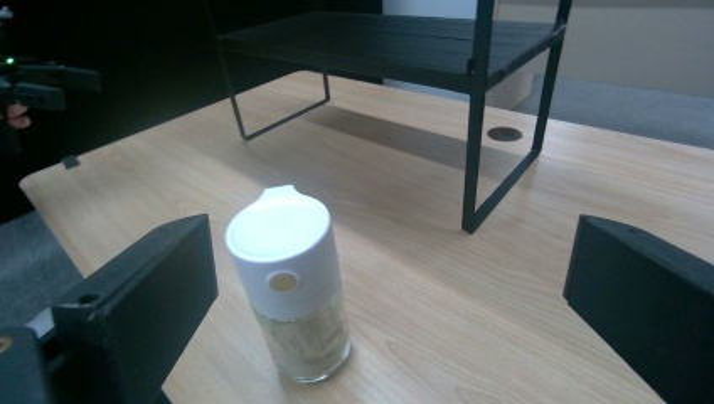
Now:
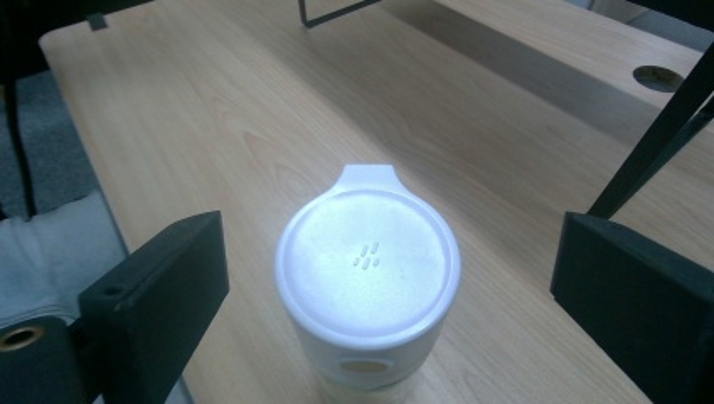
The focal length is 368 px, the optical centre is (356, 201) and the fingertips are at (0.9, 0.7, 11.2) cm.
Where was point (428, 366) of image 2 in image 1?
[358, 342]
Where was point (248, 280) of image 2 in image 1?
[216, 317]
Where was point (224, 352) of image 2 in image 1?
[200, 371]
